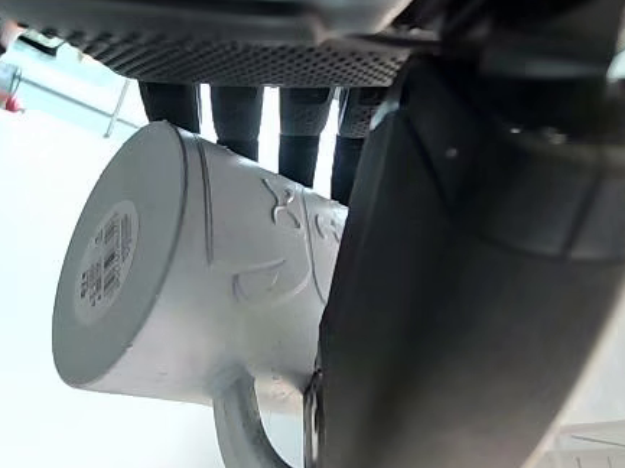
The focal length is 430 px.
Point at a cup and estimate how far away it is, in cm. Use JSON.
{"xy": [178, 275], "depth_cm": 8.0}
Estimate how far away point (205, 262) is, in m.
0.083
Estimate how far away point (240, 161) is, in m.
0.100
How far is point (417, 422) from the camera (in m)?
0.059
